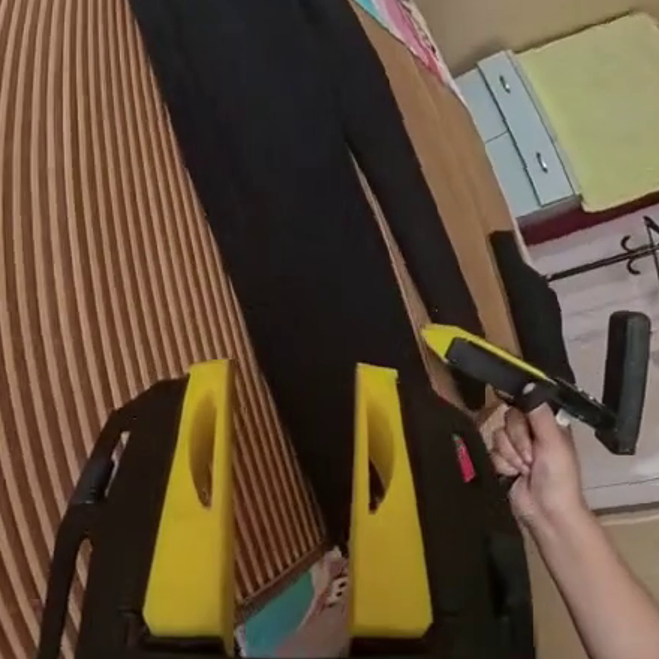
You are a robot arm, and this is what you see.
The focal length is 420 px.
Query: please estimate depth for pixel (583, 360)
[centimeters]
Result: 236.5
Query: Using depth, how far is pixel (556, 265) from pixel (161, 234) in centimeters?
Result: 264.0
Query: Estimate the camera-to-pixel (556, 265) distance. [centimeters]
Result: 239.3
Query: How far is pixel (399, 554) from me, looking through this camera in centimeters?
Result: 6.9
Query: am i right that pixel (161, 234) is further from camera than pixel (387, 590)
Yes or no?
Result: yes
